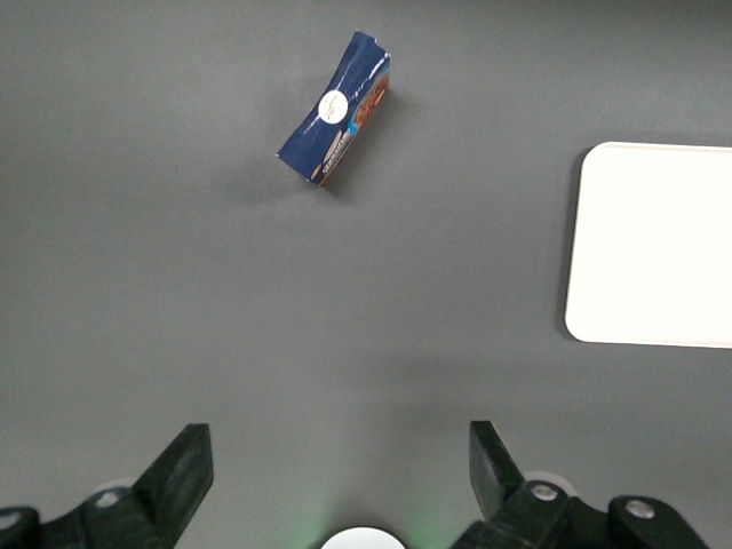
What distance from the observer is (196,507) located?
137mm

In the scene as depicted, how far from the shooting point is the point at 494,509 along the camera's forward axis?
4.41 inches

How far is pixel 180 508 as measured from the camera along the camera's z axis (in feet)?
0.409

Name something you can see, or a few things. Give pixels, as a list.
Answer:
- tray (651, 246)
- table (149, 297)
- cookie box (337, 109)

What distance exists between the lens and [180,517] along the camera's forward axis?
12.4 centimetres

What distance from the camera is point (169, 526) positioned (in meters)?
0.114

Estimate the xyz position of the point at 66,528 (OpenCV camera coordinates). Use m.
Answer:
(-0.068, 0.056, 0.099)

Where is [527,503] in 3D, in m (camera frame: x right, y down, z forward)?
(0.036, 0.050, 0.099)

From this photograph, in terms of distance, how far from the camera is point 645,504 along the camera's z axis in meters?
0.095

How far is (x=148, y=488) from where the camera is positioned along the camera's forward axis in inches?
4.39

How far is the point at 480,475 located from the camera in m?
0.133

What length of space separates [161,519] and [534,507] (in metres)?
0.089
